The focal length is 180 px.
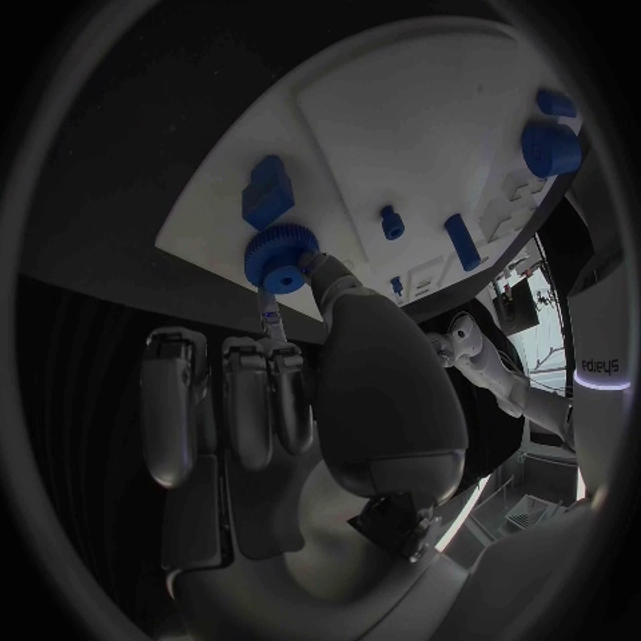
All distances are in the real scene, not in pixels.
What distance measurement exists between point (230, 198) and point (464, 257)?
0.167 meters

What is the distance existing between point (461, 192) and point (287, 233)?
129mm

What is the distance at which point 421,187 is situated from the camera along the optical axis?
0.087 meters

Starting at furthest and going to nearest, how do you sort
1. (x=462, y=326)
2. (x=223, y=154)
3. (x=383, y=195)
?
(x=462, y=326), (x=383, y=195), (x=223, y=154)

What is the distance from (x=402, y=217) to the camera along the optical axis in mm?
110

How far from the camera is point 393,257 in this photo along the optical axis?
157 mm

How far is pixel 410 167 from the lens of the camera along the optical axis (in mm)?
75

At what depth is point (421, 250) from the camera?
0.153 meters

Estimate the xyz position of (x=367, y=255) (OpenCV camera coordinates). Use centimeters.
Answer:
(4.4, -4.5, 14.8)

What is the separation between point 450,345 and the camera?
0.378m

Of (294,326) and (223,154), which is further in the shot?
(294,326)

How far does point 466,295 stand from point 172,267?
2.496 feet

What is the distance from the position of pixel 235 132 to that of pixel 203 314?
0.190 m

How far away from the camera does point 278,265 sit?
126 millimetres

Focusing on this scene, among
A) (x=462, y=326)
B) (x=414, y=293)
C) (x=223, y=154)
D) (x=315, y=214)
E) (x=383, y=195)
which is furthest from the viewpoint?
(x=462, y=326)

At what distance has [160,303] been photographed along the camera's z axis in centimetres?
15.3

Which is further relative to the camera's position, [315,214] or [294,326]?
[294,326]

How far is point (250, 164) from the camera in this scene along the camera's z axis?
7.3 centimetres

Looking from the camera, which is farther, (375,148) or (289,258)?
(289,258)

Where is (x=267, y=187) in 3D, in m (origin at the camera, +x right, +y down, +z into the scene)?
(-0.021, -0.045, 0.066)

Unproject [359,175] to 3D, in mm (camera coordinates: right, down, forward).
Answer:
(22, -59, 77)

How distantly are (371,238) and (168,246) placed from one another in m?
0.148
